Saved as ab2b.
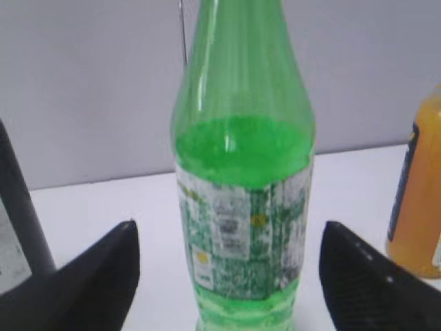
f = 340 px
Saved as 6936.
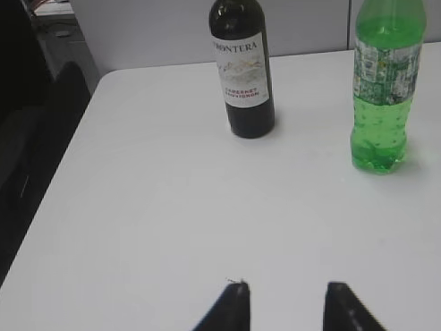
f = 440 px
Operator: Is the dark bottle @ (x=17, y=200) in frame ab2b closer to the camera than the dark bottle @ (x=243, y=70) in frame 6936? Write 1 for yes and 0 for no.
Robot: 1
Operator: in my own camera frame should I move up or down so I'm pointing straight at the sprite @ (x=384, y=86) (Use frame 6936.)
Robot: Up.
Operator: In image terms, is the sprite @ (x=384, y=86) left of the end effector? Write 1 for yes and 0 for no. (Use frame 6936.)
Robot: 0
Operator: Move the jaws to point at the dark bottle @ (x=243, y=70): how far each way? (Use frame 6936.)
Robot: Left 4.2 centimeters and up 3.7 centimeters.
